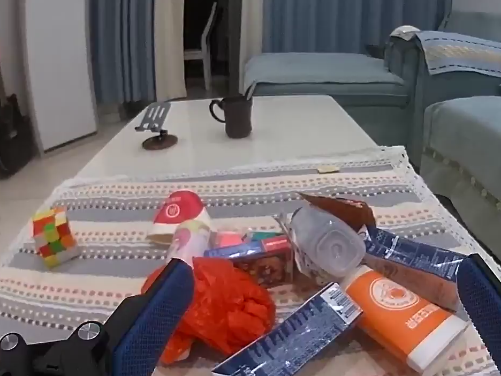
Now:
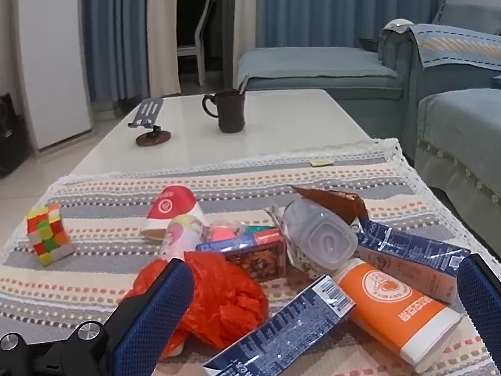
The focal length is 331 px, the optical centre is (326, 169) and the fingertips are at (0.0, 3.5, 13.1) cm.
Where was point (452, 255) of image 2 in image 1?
[458, 263]
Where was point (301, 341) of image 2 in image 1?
[308, 348]
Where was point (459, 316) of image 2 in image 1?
[464, 324]
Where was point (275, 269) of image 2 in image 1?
[282, 275]
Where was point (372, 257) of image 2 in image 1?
[379, 264]
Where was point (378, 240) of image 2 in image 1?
[385, 247]
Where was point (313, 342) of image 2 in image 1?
[320, 348]
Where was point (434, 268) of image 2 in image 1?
[441, 276]
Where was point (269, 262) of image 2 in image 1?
[276, 268]
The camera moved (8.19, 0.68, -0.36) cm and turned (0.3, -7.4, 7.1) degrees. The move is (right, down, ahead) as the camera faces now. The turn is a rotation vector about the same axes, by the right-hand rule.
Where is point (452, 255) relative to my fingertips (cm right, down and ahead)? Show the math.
Match in image 1: (458, 263)
Lens distortion: too large to triangulate
Estimated depth ≈ 30.4 cm
Right of the camera ≈ 12.5 cm
Down from the camera ≈ 8.5 cm
Offset = (right, down, depth) − fingertips = (12.5, 8.5, 30.4) − (0.0, 3.5, 13.1) = (12.5, 5.0, 17.3) cm
Between the fingers? no
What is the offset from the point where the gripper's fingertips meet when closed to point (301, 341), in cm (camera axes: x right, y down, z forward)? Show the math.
Match in image 1: (308, 348)
Lens distortion: too large to triangulate
Estimated depth ≈ 21.9 cm
Right of the camera ≈ -1.9 cm
Down from the camera ≈ 12.7 cm
Offset = (right, down, depth) − fingertips = (-1.9, 12.7, 21.9) − (0.0, 3.5, 13.1) = (-1.9, 9.2, 8.8) cm
Between the fingers? no
